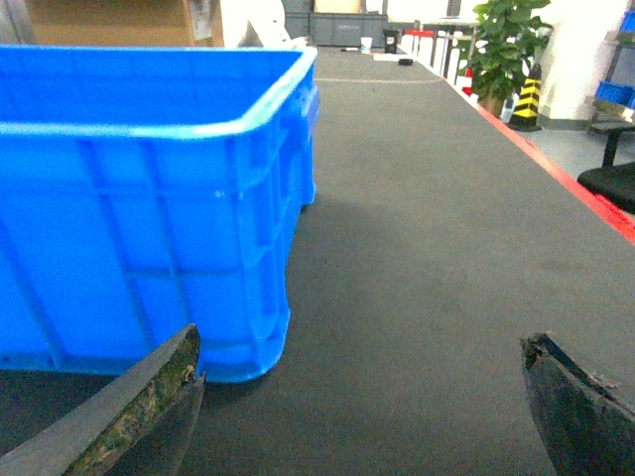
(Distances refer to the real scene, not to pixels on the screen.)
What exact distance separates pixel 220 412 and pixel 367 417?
0.307 feet

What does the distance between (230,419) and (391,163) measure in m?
0.531

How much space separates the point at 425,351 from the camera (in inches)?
11.78

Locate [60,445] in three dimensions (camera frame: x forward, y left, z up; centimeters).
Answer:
(6.2, 4.1, -3.1)

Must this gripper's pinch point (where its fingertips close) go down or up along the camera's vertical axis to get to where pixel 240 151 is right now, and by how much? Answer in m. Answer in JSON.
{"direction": "up", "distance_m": 0.066}

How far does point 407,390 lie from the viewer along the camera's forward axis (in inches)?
10.65

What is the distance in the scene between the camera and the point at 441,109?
43.66 inches

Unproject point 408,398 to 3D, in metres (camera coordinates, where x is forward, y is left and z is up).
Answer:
(0.265, -0.056, -0.102)

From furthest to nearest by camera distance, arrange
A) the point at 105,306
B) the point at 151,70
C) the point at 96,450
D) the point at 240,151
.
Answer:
the point at 151,70 → the point at 105,306 → the point at 240,151 → the point at 96,450

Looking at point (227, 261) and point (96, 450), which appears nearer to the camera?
point (96, 450)

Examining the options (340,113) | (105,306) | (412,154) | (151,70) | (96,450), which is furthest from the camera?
(340,113)

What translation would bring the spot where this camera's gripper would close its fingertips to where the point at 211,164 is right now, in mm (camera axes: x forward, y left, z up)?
(74, 59, 59)

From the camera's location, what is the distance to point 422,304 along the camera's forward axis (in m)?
0.346

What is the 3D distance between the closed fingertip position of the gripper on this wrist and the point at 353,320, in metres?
0.230

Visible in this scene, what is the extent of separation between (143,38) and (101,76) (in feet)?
2.810

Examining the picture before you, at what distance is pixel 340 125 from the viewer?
3.070ft

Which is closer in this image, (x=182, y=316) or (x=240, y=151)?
(x=240, y=151)

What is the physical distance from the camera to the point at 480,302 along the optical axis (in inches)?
13.72

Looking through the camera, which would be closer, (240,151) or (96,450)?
(96,450)

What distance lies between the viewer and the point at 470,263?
15.94 inches

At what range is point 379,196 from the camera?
54.9cm

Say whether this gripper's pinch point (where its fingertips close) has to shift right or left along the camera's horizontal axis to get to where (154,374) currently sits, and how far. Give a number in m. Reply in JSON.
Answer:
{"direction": "left", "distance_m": 0.042}

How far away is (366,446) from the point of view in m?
0.237

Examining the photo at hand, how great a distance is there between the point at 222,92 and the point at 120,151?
1.053 feet

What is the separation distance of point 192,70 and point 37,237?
321mm

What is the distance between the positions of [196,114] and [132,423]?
46.2 centimetres

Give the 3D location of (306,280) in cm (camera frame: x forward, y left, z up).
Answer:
(37.2, 1.8, -3.1)
